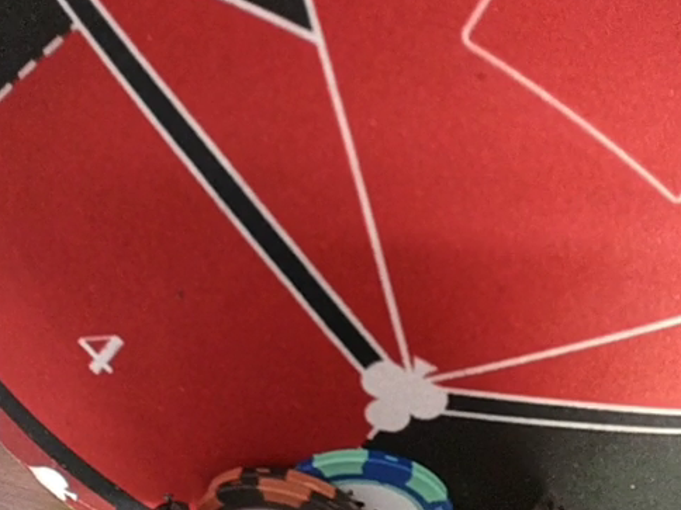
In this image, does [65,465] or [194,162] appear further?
[65,465]

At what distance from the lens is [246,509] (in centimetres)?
8.7

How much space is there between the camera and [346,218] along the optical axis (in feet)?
0.242

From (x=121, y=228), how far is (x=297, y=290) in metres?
0.034

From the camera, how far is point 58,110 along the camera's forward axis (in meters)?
0.073

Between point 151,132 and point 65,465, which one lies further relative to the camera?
point 65,465

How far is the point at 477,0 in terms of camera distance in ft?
0.199

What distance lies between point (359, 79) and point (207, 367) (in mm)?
59

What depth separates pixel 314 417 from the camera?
0.087 m

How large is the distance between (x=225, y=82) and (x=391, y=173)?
2.9cm

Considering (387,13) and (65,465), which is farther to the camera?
(65,465)

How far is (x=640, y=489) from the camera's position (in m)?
0.085

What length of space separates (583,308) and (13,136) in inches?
4.35

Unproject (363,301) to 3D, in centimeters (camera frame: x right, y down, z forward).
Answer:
(0.4, 0.8, 7.8)

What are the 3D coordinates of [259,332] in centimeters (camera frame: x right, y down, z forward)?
(-1.4, 1.4, 8.2)

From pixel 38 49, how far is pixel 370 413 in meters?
0.093

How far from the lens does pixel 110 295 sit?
8.4 centimetres

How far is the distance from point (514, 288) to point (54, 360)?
0.318 feet

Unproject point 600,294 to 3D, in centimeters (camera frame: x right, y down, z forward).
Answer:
(4.4, 0.6, 7.2)

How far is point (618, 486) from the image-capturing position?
8.5 cm

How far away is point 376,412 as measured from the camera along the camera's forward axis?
0.085 metres
